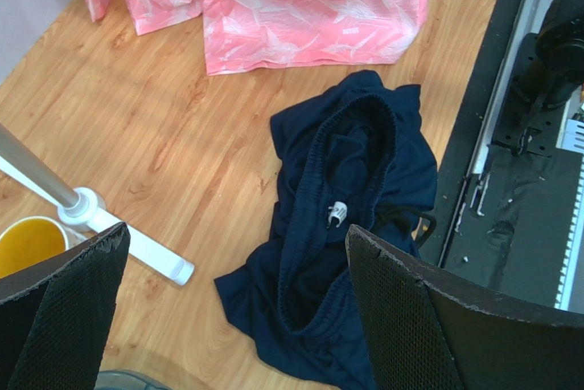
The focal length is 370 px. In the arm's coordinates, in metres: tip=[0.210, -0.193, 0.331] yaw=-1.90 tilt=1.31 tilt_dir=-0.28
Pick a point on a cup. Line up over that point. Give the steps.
Cup: at (37, 238)
Where the gripper would land: (276, 312)
Gap right in the picture ≈ -0.260 m
Gap up in the picture ≈ 0.071 m
Picture right, in the arm's axes = (cos(yaw), sin(yaw)) = (cos(-1.90), sin(-1.90)) = (-0.323, -0.946)
Picture up, in the arm's axes = (-sin(yaw), cos(yaw)) = (0.946, -0.323)
Move = gap right × picture right + gap up × picture up = -0.260 × (-0.323, -0.946) + 0.071 × (0.946, -0.323) = (0.151, 0.223) m
New position = tip + move = (0.210, -0.193) + (0.151, 0.223) = (0.361, 0.030) m
Length of the move = √(0.151² + 0.223²) = 0.269 m
Already lined up (within 0.02 m)? 0.269 ≥ 0.02, so no
